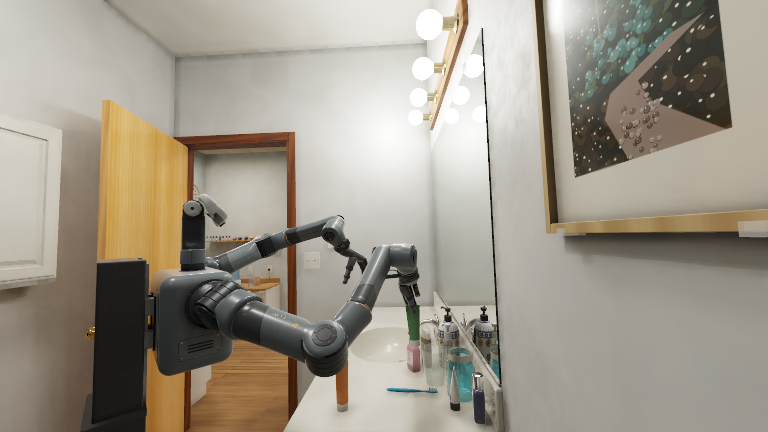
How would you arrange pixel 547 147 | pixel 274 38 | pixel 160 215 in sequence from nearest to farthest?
pixel 547 147
pixel 160 215
pixel 274 38

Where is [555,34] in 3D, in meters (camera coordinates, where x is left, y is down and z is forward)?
(-0.249, -0.263, 0.427)

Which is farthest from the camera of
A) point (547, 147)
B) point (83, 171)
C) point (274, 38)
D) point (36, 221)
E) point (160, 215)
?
point (274, 38)

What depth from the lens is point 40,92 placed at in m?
1.360

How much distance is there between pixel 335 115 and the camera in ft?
6.963

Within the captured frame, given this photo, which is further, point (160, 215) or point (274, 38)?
point (274, 38)

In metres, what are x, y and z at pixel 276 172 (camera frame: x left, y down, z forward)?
(1.703, -0.689, 4.663)

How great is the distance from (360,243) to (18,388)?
5.556 feet

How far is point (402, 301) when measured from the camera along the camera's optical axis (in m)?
2.017

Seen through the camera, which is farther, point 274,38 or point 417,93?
point 274,38

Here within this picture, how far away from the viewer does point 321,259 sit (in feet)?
6.764

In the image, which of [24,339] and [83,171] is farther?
[83,171]

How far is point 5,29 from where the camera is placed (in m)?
1.244

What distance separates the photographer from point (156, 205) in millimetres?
1760

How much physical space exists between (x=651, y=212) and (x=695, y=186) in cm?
4.6

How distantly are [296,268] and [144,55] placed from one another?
1724mm

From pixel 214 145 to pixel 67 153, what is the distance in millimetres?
808

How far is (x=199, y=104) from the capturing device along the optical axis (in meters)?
2.178

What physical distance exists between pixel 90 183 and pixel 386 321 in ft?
5.790

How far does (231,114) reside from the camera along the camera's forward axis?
2161mm

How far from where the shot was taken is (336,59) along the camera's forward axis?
2149 millimetres

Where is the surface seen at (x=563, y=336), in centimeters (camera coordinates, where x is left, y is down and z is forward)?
(-27.7, 18.6, 45.5)

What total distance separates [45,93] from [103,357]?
58.35 inches
